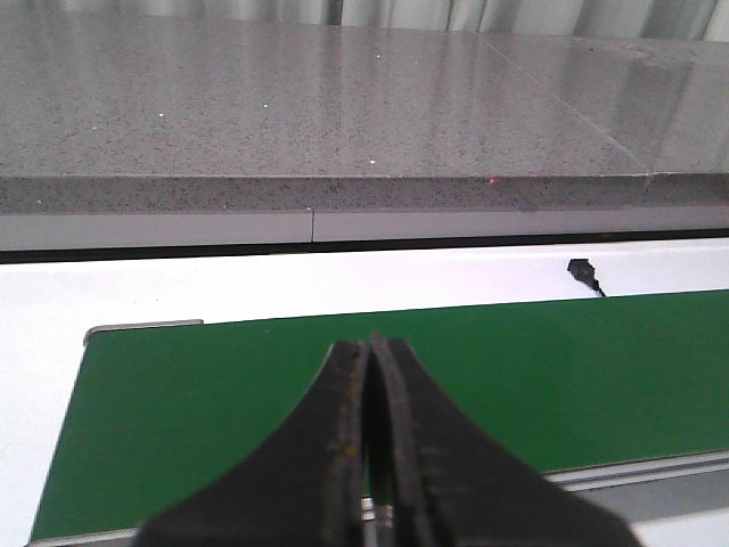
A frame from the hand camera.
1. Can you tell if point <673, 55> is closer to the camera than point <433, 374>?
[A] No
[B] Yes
[A] No
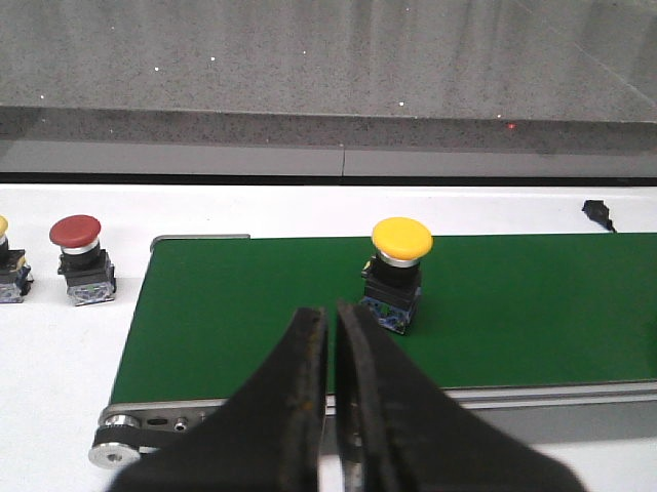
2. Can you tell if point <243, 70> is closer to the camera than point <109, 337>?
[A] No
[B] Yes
[A] No
